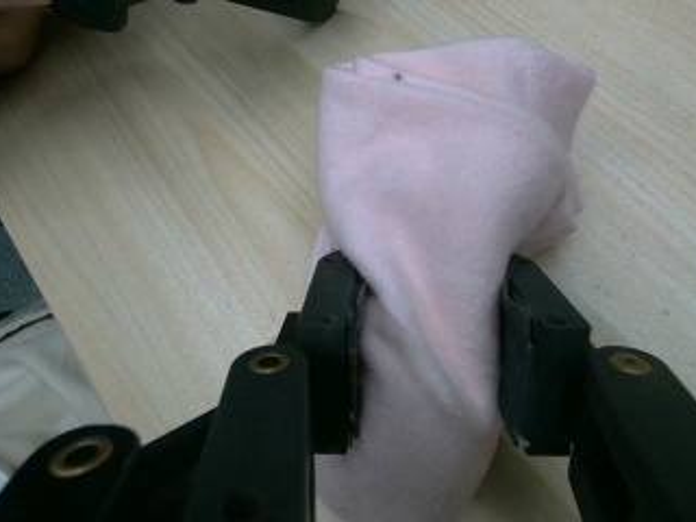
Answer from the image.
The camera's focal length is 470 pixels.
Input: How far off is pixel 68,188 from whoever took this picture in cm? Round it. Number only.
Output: 16
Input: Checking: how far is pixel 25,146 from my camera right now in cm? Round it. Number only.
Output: 17
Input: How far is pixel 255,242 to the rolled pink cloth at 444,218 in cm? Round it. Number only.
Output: 7
